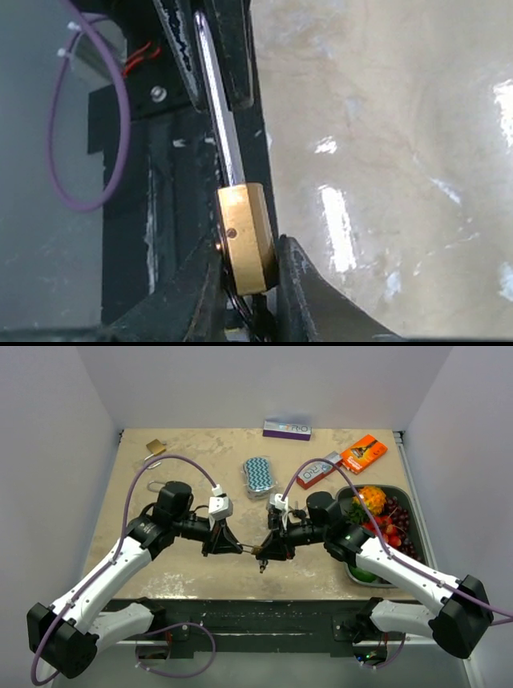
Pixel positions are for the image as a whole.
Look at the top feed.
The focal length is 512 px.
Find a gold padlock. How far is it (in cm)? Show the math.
Location: (247, 236)
Edge pixels: (240, 184), (257, 293)
Apparent size = sqrt((257 - 240)^2 + (293 - 184)^2) = 110 px
Actual size ≈ 2.6 cm
Distance = focal length * actual size / apparent size = 512 * 2.6 / 110 = 12.1 cm
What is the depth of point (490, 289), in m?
0.299
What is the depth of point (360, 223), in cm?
34.3
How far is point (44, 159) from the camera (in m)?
0.479
